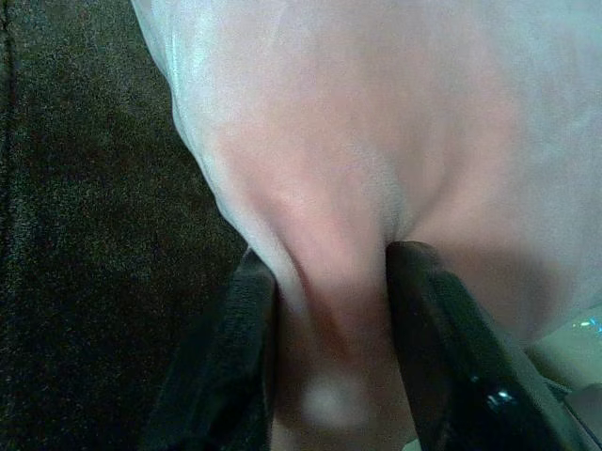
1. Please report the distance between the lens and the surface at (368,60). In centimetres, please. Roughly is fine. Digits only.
9
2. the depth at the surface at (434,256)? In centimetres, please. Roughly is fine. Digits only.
8
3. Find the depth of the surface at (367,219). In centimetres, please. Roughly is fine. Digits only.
8
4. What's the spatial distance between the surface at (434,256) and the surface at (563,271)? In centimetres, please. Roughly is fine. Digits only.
7
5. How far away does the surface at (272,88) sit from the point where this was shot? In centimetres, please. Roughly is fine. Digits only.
8
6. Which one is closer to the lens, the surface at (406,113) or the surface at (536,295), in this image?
surface at (406,113)
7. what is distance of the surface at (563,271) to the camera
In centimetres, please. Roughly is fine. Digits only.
12
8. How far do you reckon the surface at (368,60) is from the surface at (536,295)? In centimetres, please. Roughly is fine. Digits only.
9
